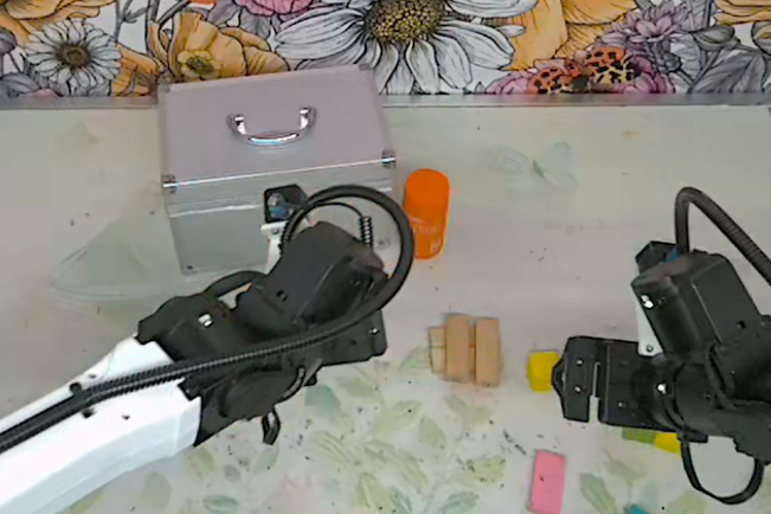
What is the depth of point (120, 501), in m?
0.884
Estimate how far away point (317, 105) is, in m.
0.998
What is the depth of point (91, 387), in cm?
50.0
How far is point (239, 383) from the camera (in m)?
0.545
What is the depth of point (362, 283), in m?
0.609
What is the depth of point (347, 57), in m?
1.227
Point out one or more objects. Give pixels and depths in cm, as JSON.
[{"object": "pink rectangular block", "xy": [547, 475], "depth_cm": 90.7}]
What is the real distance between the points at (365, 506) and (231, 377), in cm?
41.3
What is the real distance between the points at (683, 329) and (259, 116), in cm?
53.4
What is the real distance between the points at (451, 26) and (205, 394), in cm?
76.8
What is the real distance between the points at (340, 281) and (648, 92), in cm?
83.2
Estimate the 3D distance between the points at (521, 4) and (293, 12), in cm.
29.4
